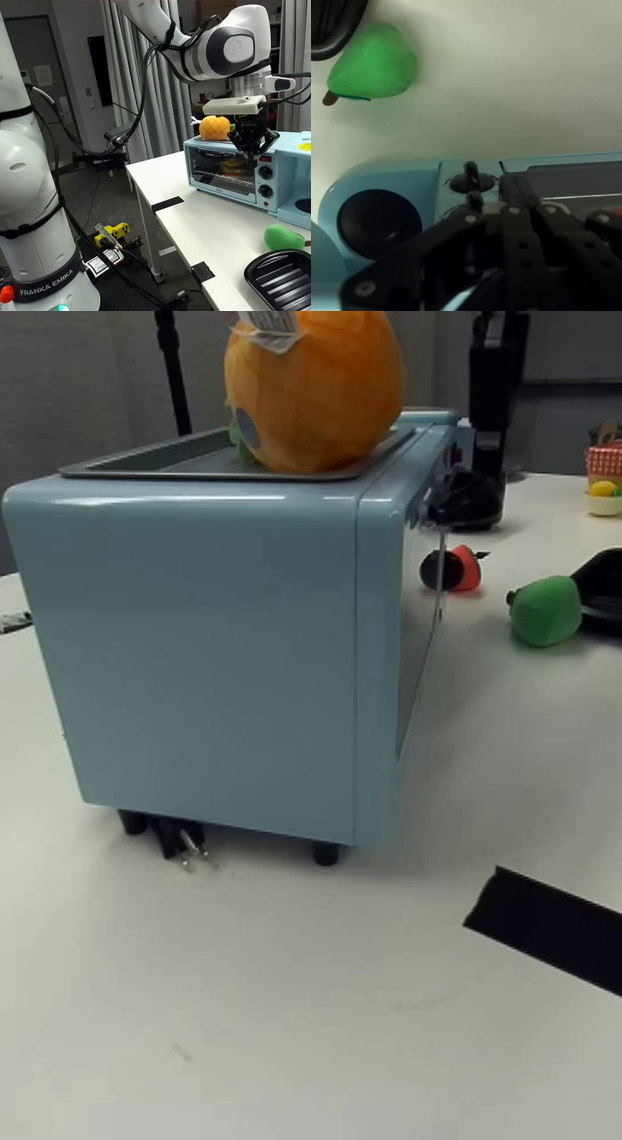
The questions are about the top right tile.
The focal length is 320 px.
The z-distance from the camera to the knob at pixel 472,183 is 24.3 centimetres.
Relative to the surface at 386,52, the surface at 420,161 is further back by 7.8 centimetres.
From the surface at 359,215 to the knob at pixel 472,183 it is 14.1 centimetres.
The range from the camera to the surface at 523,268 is 8.8 centimetres.
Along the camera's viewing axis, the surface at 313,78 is 31.3 centimetres out.
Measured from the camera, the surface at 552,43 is 30.8 centimetres away.
